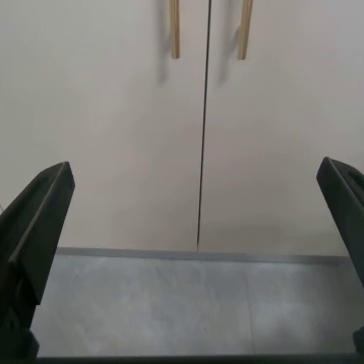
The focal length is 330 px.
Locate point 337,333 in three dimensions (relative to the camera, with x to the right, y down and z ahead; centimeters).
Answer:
(30.8, 30.3, 65.8)

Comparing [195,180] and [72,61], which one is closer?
[72,61]

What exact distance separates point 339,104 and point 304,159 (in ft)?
0.373

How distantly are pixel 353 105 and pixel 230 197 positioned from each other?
0.892 ft

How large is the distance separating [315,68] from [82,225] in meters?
0.562

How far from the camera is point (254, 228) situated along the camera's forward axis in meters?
0.735

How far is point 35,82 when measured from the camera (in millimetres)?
517

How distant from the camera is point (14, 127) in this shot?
57.8cm

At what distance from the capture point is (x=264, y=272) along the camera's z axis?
733 millimetres

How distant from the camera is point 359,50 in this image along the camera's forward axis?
0.467 meters

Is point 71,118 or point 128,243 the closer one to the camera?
point 71,118

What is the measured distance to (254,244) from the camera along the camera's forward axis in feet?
2.524

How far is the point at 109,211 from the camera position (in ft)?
2.340

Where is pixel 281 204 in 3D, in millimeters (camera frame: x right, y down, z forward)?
(203, 47, 682)

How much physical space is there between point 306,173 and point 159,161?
275 millimetres

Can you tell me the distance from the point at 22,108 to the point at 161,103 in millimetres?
238

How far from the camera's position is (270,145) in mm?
583

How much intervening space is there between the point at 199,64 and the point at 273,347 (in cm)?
54.1

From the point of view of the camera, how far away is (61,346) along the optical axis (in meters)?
0.637

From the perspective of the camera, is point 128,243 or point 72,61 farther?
point 128,243

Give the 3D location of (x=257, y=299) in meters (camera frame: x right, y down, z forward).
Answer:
(0.159, 0.248, 0.699)
